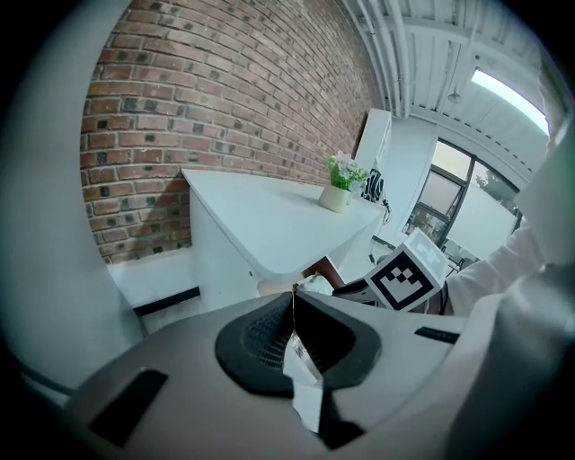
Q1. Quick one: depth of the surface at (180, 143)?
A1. 15.0 in

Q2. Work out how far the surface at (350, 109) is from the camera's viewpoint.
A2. 40.1 in

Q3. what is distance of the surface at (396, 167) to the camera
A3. 79.1 in

